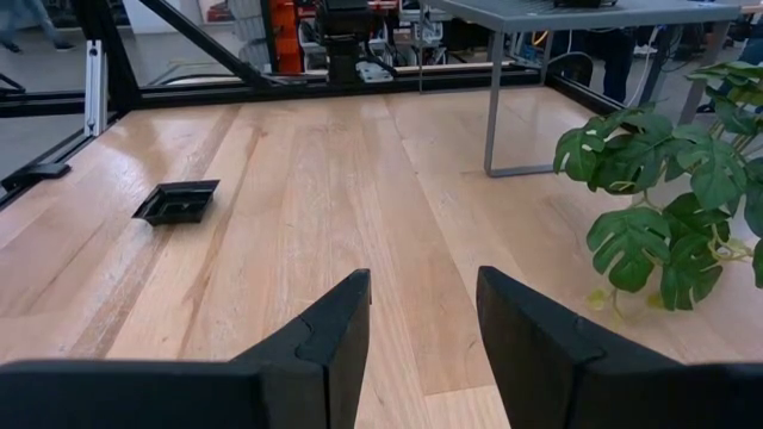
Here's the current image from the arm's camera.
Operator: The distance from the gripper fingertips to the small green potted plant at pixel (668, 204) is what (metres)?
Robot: 0.222
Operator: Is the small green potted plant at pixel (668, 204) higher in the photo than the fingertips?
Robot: yes
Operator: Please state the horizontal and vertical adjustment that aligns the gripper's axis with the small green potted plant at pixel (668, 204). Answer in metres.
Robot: 0.173 to the right, 0.023 down
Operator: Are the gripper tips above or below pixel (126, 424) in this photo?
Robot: above
